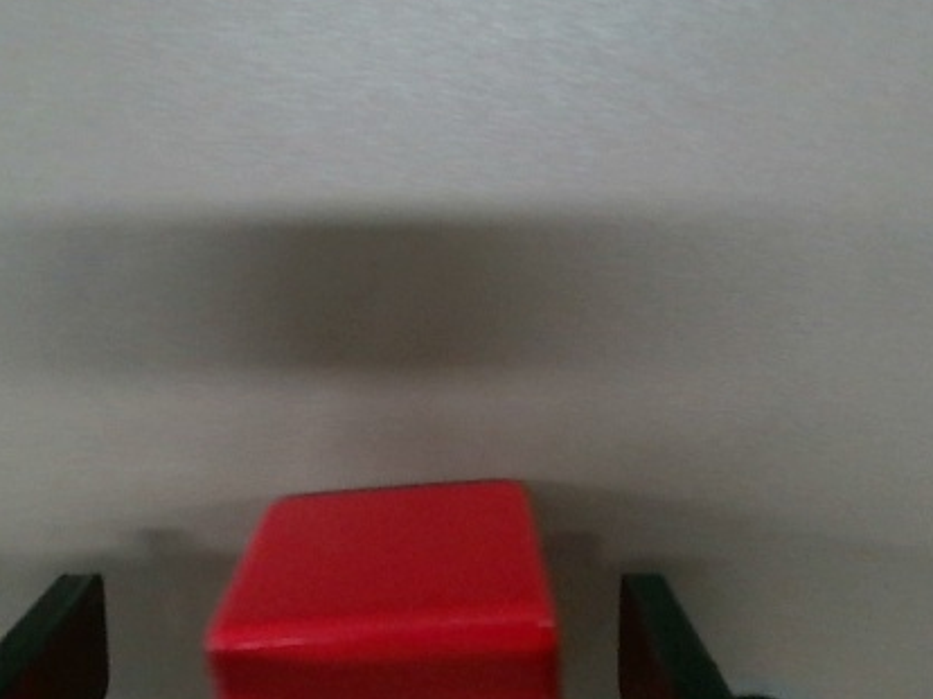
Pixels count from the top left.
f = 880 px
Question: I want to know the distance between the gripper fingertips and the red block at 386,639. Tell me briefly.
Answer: I estimate 4.8 cm.

